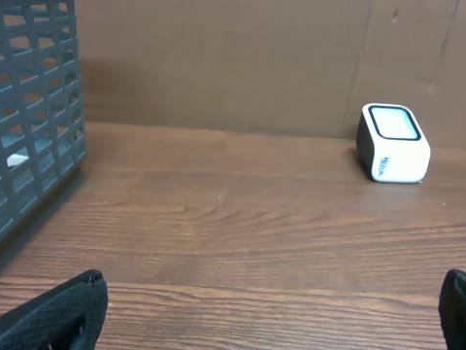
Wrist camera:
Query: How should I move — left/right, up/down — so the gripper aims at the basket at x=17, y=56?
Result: 21 cm to the left; 5 cm up
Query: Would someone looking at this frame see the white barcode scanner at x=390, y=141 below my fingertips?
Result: no
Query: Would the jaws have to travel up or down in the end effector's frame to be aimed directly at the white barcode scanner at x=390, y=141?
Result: down
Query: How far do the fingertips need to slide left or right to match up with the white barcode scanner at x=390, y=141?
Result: 18 cm to the right
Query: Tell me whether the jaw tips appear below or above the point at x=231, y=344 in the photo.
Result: above
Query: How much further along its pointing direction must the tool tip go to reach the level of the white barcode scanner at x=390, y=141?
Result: 38 cm
